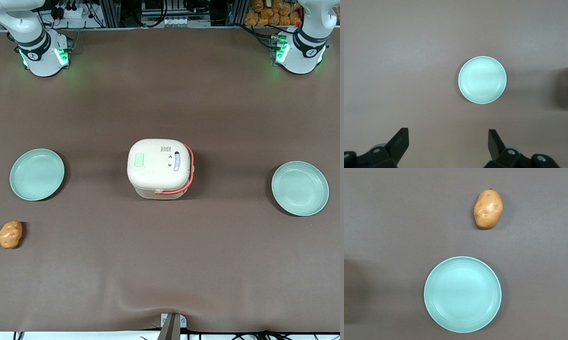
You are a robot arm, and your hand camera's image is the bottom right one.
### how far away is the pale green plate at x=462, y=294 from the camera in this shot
Close to 24.1 inches.

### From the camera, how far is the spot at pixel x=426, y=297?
Roughly 24.1 inches.

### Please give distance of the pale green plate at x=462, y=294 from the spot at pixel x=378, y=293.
That's roughly 8.9 inches.

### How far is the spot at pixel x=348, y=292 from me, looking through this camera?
It's 26.3 inches away.

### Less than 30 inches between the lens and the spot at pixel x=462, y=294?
Yep.

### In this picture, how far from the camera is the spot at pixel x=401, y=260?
Depth: 25.5 inches.

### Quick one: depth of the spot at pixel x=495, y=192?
I'd estimate 22.6 inches.

